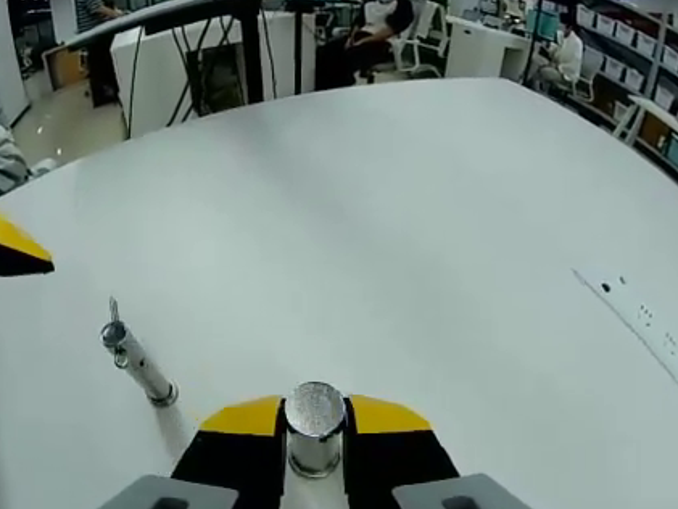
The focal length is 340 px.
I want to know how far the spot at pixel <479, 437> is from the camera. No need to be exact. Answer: 0.15 m
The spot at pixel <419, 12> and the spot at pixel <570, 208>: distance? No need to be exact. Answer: 2.83 m
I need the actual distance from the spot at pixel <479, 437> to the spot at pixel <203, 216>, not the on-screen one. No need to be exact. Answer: 0.25 m
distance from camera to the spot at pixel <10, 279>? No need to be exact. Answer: 0.19 m
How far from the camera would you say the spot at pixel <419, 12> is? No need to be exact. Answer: 2.30 m
